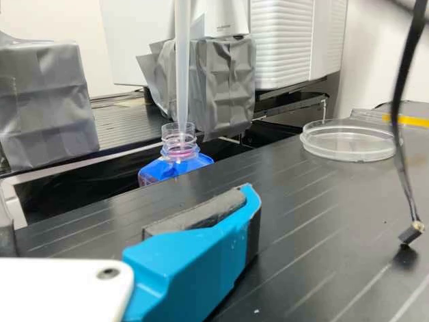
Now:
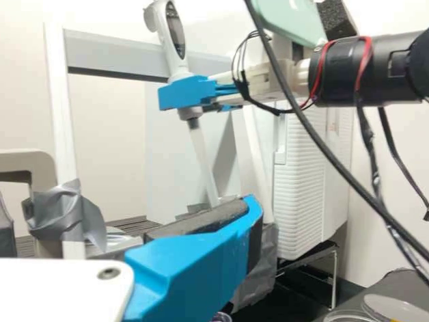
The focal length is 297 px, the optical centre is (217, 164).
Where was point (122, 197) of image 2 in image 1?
[93, 78]
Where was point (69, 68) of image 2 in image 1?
out of view
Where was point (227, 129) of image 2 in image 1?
out of view
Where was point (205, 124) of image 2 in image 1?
out of view
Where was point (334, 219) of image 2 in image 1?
[324, 59]
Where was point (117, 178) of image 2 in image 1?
[83, 56]
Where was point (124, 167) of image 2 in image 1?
[89, 42]
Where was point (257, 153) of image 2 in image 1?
out of view
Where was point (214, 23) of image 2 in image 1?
out of view
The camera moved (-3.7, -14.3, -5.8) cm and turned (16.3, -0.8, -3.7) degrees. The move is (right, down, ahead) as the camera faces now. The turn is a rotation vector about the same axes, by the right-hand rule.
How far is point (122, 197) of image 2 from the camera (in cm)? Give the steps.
Match in image 1: (93, 78)
Lens distortion: small
Without the rotation = (93, 78) rotated by (-16.3, 0.8, 3.7) degrees = (106, 158)
Disparity in y = 158 − 197 = -39 px
Pixels from centre = 158 − 164 = -6 px
Depth = (focal length × move down − pixels from centre × move ahead) / disparity = (297 × (-14.3) − (-6) × (-5.8)) / (-39) = (-4247.1 − 34.8) / (-39) = -4281.9 / (-39) = 109.8 cm
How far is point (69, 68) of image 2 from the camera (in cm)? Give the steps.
Match in image 1: out of view, so can't triangulate
Depth ≈ 37.0 cm
